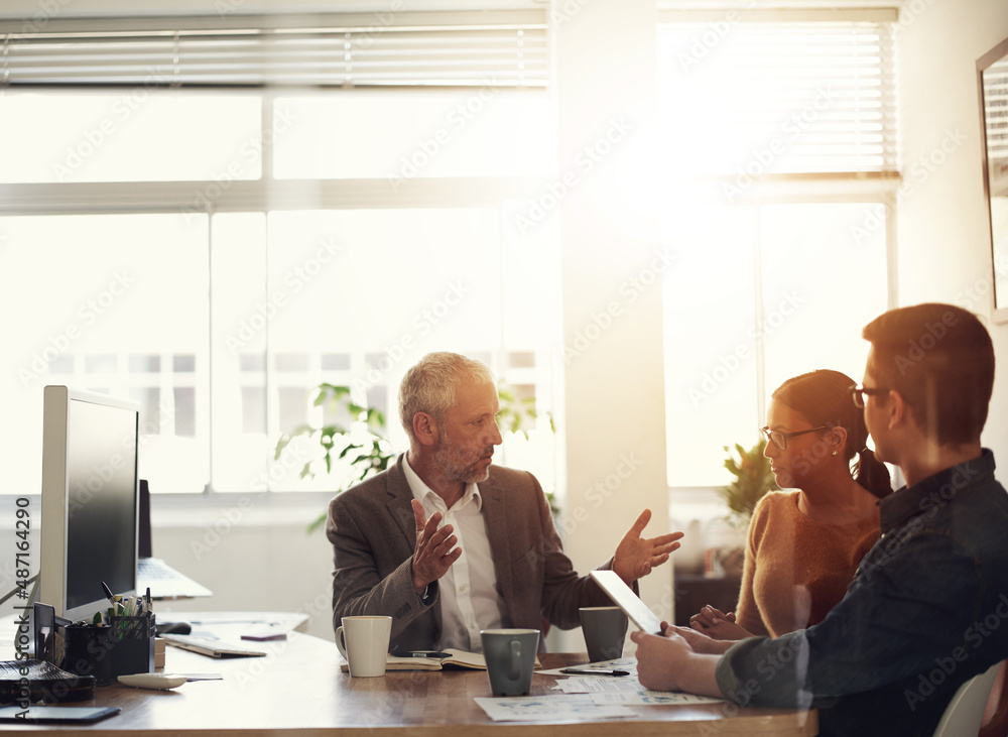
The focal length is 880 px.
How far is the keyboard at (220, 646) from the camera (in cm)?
193.3
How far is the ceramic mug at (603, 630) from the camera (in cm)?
170.2
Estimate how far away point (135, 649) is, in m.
1.514
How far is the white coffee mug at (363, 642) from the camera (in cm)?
154.7
